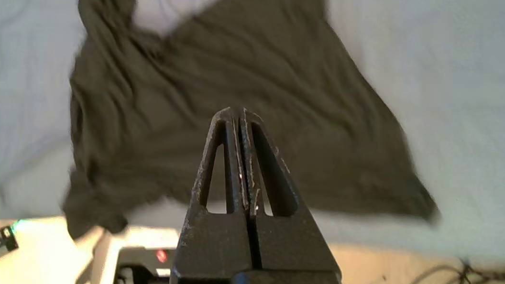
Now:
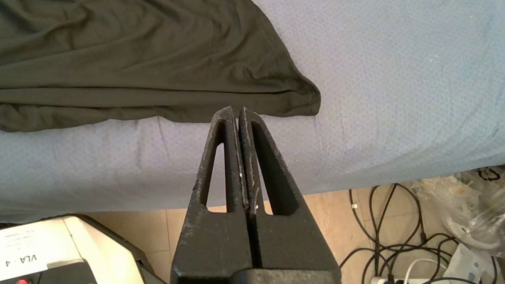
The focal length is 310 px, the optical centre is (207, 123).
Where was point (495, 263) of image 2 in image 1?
out of view
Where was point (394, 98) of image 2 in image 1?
out of view
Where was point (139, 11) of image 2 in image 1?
[281, 112]
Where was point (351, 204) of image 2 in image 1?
hidden
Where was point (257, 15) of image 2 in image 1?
[392, 127]
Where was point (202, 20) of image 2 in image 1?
[337, 127]
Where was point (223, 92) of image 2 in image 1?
[348, 195]
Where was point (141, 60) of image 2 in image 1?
[281, 158]
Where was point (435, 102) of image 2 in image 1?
out of view
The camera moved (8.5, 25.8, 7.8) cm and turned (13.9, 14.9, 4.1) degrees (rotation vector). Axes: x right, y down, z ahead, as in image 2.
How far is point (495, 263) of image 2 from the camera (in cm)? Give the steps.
Same point in image 1: out of view, so can't triangulate
Depth ≈ 85.7 cm
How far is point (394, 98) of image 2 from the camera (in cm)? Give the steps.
Same point in image 1: out of view, so can't triangulate
Depth ≈ 42.7 cm
